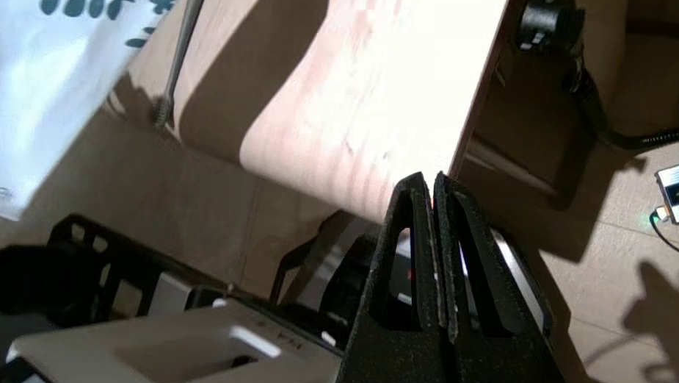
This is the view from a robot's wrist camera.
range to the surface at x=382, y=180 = 29.8 cm.
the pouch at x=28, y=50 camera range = 24.6 cm.
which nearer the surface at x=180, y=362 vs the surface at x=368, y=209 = The surface at x=368, y=209.
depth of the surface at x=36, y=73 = 25.2 cm.
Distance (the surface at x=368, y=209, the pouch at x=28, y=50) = 19.8 cm.
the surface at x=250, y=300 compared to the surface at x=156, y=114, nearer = The surface at x=156, y=114.
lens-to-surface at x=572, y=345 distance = 89.5 cm.
